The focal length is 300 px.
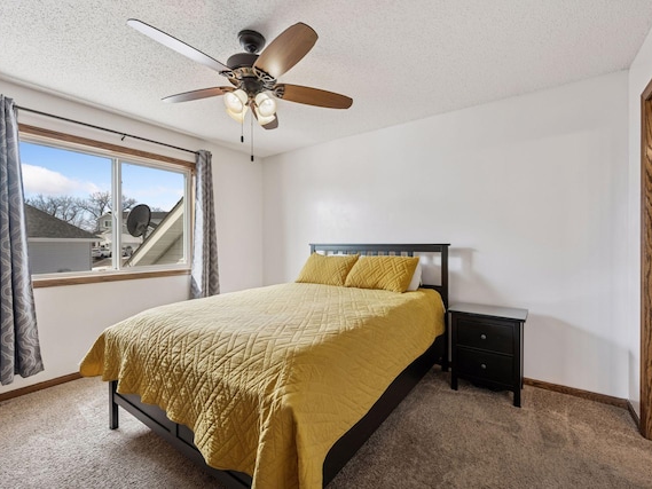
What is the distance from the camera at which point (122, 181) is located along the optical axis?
3153 millimetres

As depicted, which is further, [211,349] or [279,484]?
[211,349]

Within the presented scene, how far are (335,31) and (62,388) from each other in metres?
3.41

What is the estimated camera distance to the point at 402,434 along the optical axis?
185cm

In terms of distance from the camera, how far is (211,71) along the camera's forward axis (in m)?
2.23

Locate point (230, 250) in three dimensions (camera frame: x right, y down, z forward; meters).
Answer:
(-1.27, 0.08, 4.08)

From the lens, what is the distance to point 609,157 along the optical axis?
2178 mm

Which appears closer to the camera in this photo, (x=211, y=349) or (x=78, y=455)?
(x=211, y=349)

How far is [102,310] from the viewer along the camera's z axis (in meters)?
2.93

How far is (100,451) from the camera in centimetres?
175

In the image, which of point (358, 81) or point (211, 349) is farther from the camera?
point (358, 81)

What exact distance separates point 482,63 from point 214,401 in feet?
8.52

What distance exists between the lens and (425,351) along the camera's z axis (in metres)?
2.26

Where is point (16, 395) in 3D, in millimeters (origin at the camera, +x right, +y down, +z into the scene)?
(-2403, 1176, 2406)

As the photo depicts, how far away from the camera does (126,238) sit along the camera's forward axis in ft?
10.5

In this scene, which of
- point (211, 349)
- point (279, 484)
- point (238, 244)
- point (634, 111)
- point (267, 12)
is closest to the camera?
point (279, 484)

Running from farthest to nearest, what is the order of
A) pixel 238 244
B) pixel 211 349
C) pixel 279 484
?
pixel 238 244, pixel 211 349, pixel 279 484

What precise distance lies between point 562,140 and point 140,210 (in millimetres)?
4028

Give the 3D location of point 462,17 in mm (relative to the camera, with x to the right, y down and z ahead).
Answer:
(758, -1259, 1665)

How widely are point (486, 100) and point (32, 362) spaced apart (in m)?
4.27

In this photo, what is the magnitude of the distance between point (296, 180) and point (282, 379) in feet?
10.9

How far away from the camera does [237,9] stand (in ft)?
5.34

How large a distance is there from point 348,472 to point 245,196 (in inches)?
139
